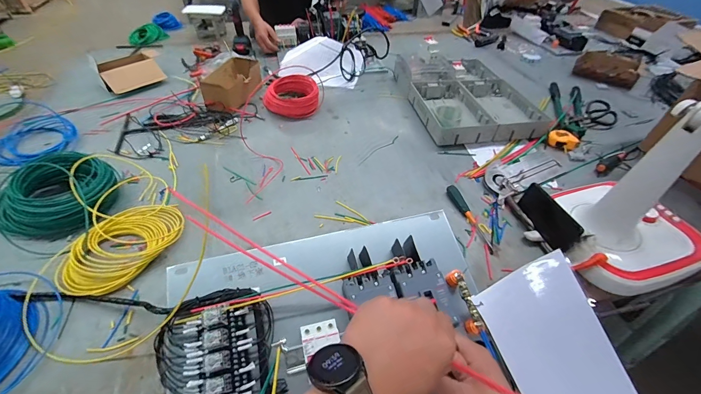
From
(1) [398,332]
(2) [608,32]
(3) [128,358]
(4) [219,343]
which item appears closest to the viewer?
(1) [398,332]

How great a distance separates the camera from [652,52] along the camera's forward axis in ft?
4.593

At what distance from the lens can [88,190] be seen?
66.8 cm

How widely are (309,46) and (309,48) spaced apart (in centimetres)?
1.0

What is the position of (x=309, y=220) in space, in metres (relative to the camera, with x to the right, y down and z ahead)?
(-0.094, 0.054, 0.714)

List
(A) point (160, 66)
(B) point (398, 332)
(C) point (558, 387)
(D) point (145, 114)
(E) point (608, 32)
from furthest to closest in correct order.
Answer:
(E) point (608, 32) > (A) point (160, 66) > (D) point (145, 114) > (C) point (558, 387) > (B) point (398, 332)

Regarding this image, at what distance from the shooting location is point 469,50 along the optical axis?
1458 mm

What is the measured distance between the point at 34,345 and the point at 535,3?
7.272 feet

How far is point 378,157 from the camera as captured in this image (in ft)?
2.883

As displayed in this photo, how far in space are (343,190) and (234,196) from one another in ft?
0.871

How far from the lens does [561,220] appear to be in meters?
0.647

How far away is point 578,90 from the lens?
1.159 metres

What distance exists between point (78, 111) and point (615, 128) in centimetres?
169.8

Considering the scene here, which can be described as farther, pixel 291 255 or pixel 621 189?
pixel 621 189

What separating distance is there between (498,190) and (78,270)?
90.5 cm

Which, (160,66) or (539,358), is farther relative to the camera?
(160,66)

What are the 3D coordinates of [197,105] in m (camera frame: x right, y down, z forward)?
(-0.505, -0.304, 1.037)

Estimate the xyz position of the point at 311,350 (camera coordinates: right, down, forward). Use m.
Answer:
(-0.054, 0.213, 0.435)

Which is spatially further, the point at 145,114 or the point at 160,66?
the point at 160,66

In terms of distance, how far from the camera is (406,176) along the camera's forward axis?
0.834 m

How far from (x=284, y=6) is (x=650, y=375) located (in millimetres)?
2234

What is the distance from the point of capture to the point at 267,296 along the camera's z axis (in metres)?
0.518

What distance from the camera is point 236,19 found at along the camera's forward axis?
1.279 m
